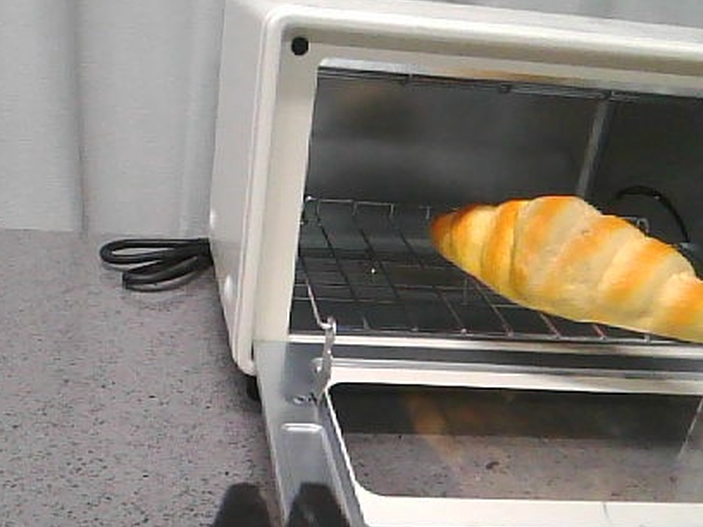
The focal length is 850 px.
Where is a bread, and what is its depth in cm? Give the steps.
Location: (566, 260)
Endpoints: (572, 318), (603, 216)
Size in the image = √((603 - 572)² + (318 - 216)²) = 107 px
Real size ≈ 5.3 cm
Depth = focal length · real size / size in the image = 850 · 5.3 / 107 = 42.1 cm
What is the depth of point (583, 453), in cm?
44.3
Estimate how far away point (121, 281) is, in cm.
59.9
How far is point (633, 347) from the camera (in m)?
0.464
